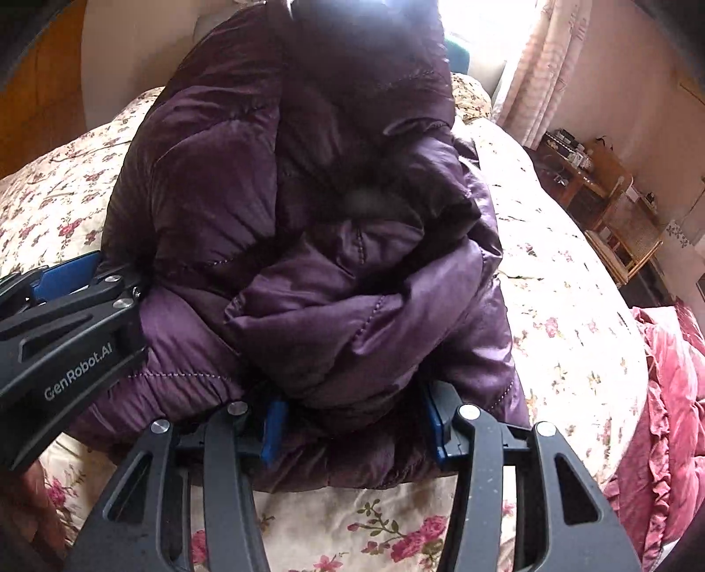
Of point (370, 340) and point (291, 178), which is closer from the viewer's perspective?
point (370, 340)

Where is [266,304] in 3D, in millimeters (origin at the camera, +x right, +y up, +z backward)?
(-24, -3, -72)

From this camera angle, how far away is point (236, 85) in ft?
0.266

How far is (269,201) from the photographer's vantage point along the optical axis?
92mm

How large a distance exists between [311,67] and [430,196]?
0.242 feet

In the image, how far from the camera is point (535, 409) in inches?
5.39

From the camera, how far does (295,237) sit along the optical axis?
0.094 m

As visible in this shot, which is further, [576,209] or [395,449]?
[576,209]

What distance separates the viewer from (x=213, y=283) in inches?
3.52

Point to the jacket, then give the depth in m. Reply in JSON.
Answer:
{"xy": [282, 185], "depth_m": 0.094}

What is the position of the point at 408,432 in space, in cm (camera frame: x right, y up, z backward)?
(2.1, -5.3, -9.3)

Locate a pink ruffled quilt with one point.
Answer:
[661,396]

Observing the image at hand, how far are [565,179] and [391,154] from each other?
5.571 ft

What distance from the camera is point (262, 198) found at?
9.0cm

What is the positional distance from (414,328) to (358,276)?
0.023 m

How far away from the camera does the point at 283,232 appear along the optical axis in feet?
0.310

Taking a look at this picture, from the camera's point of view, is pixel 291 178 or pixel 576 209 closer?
pixel 291 178

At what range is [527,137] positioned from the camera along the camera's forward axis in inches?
39.32
